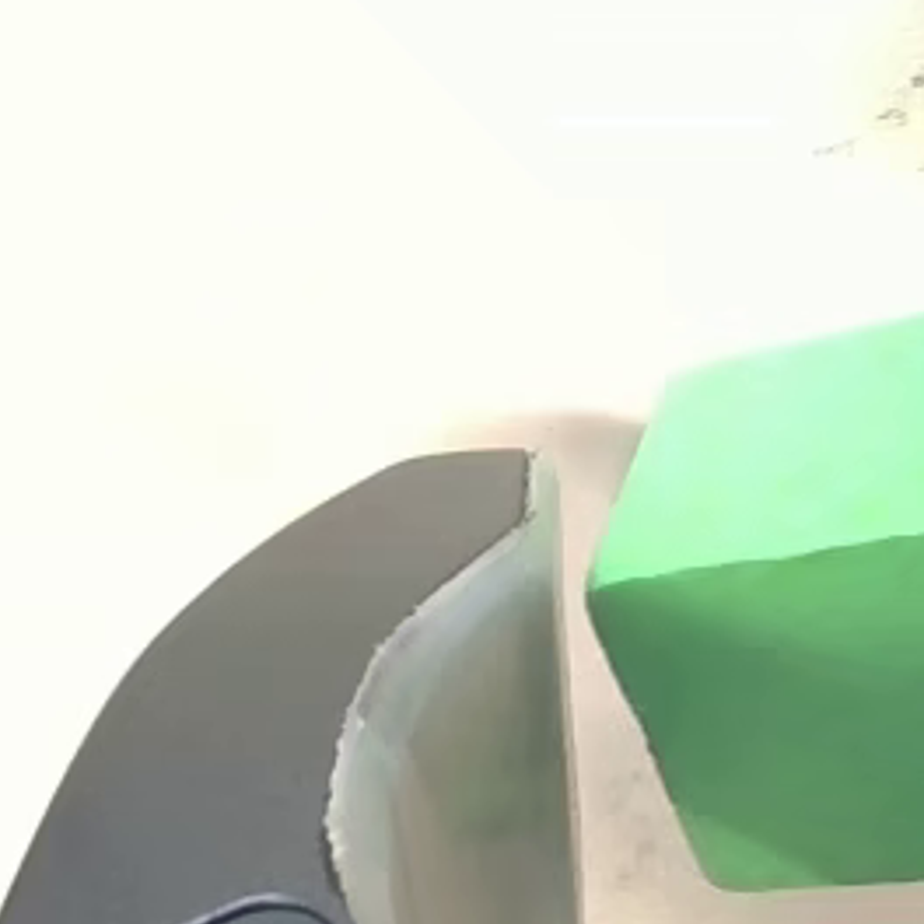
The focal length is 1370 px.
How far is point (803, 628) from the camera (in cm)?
11.4
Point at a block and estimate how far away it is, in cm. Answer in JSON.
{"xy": [845, 572], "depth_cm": 11.0}
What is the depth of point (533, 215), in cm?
14.4
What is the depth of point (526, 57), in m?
0.135
